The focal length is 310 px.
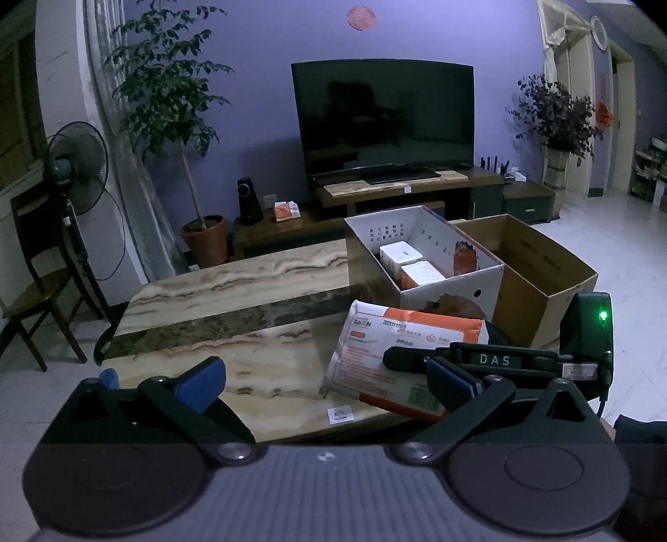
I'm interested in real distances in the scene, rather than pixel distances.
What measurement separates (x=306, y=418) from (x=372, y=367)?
33.7cm

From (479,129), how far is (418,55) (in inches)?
28.40

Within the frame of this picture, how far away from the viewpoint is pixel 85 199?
1.118 m

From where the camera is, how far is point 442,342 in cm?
24.1

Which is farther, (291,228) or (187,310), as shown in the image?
(291,228)

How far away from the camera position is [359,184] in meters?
1.693

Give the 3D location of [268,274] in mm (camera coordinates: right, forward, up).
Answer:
(-190, 1003, 51)

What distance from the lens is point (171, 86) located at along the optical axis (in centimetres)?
103.4

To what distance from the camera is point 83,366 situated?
1296 millimetres

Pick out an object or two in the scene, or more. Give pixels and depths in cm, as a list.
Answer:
- small white sticker (340, 415): 55.0 cm
- white carton (425, 259): 71.6 cm
- open brown cardboard box (538, 275): 76.2 cm

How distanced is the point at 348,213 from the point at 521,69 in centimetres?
193.8

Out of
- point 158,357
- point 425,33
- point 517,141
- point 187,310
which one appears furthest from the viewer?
point 517,141

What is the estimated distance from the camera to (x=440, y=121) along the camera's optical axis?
1.610 metres

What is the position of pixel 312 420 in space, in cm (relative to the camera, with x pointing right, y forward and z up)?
(-2.7, 54.7, -24.3)

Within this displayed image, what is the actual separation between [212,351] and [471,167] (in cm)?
197.5

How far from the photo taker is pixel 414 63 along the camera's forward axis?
1.363 meters

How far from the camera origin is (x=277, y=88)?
1.537 meters

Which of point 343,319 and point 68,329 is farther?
point 68,329
